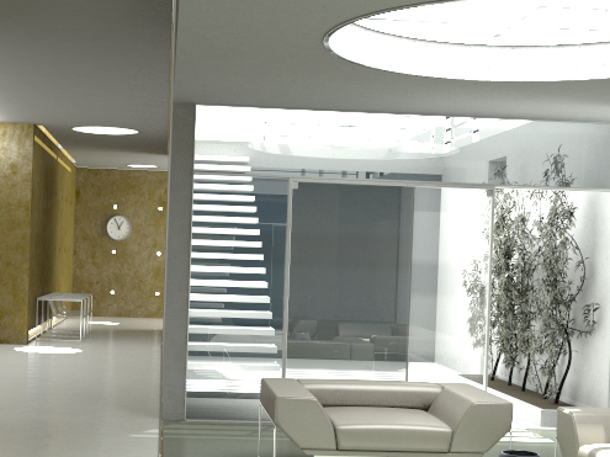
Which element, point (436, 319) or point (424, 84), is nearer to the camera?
point (424, 84)

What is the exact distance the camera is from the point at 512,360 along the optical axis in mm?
11370

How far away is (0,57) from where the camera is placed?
35.2 feet

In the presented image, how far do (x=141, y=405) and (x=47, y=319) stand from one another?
9.03m

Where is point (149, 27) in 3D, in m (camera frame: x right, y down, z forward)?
(-1.30, -1.68, 9.16)

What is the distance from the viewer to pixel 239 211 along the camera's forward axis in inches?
367

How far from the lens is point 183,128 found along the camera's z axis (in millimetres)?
9287

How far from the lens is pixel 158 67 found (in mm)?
11049

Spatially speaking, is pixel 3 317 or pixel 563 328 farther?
pixel 3 317

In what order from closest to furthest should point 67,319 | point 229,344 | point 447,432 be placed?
1. point 447,432
2. point 229,344
3. point 67,319

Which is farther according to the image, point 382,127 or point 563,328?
point 563,328

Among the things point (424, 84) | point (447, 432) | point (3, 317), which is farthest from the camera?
point (3, 317)

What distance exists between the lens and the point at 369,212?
31.0 ft

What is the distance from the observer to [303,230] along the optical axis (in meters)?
9.36

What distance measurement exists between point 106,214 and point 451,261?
1562cm

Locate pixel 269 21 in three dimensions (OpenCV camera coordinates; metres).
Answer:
(-0.20, -1.13, 6.04)

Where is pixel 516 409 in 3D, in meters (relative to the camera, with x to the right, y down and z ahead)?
(2.00, 1.71, 10.39)

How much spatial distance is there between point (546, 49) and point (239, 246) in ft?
10.1

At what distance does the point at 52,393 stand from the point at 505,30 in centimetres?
578

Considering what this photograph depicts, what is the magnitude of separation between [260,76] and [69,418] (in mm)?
3369

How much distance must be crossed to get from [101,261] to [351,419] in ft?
58.8

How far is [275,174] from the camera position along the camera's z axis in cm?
938

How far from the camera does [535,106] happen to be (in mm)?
8948
